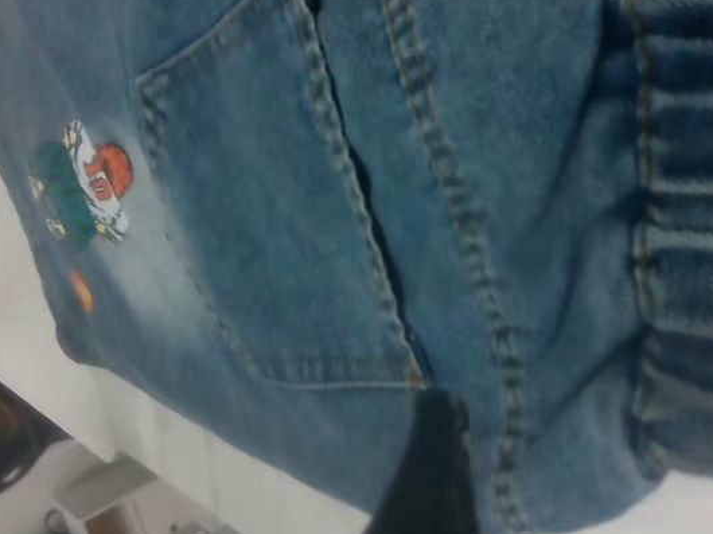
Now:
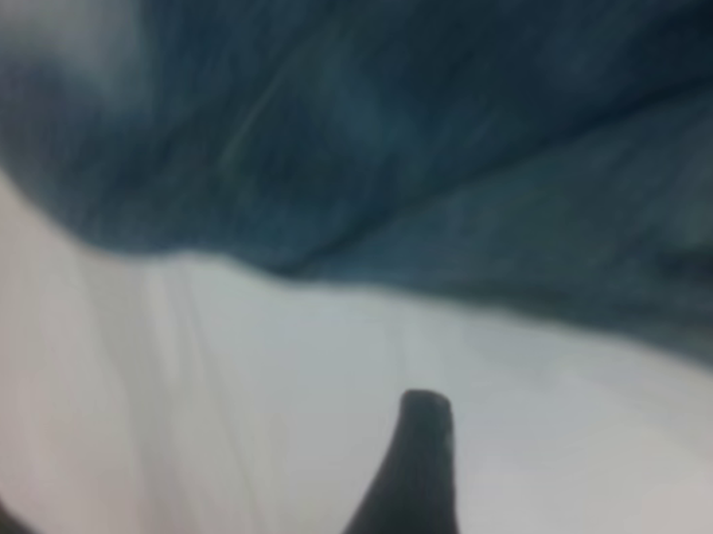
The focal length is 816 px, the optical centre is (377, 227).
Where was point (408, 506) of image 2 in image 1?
on the gripper
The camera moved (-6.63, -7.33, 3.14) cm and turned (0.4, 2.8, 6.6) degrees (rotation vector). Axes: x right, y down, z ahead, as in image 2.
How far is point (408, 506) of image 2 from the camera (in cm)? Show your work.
Match in image 1: it moves with the camera, so can't triangulate
Estimated depth ≈ 9.1 cm
